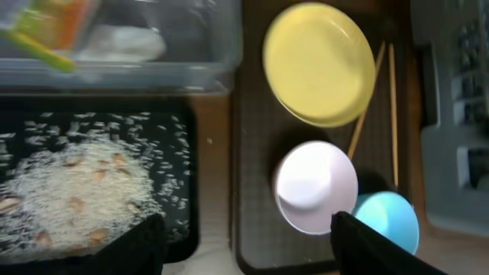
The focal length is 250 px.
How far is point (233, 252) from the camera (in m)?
0.333
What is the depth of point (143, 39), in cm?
29.5
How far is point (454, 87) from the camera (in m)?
0.384
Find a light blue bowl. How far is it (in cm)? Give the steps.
Position in the image: (384, 211)
Opposite edges: (361, 195), (419, 233)
Span in the image = √((419 − 361)² + (233 − 195)²) = 69 px
Actual span ≈ 10.2 cm
Distance from the camera = focal length × actual span ÷ span in the image = 250 × 10.2 ÷ 69 = 37.0 cm
